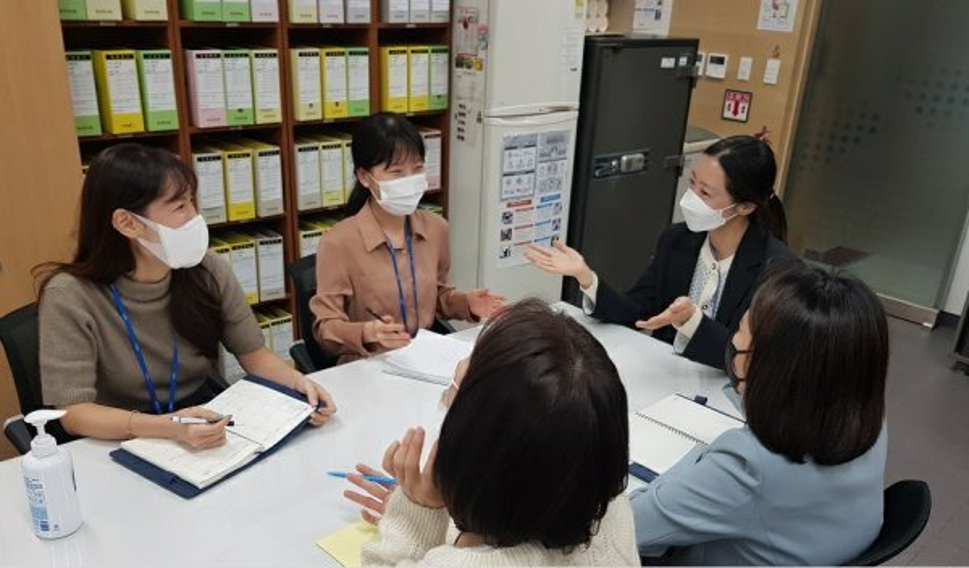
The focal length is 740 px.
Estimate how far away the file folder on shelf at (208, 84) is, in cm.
275.6
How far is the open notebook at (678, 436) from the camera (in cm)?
163.7
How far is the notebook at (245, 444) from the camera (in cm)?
149.7
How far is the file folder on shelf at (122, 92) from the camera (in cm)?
256.6
